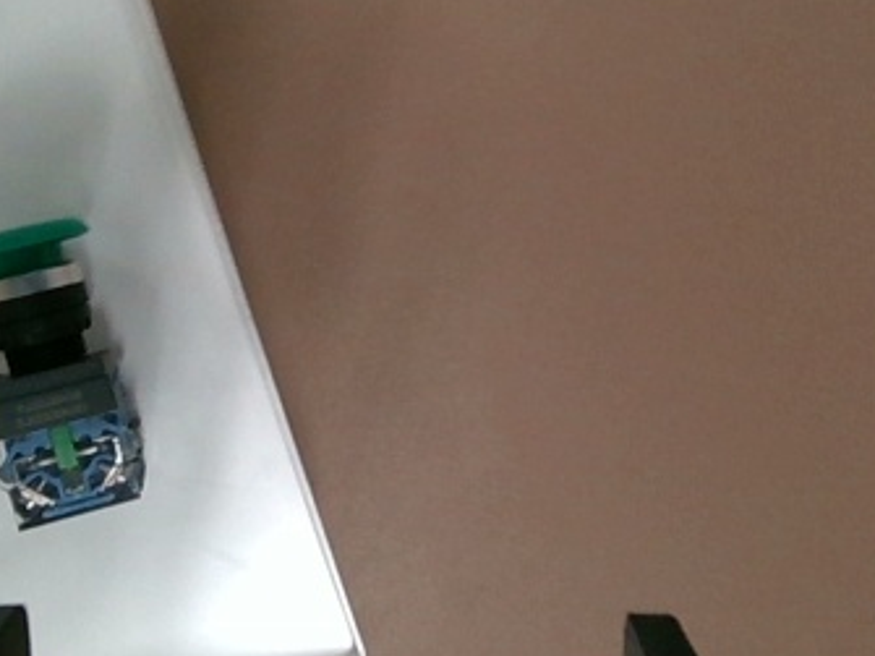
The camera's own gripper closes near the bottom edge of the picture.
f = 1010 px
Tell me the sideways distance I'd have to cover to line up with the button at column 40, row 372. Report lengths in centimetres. left 8.7
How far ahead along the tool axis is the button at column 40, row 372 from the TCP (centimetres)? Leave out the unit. 11.6
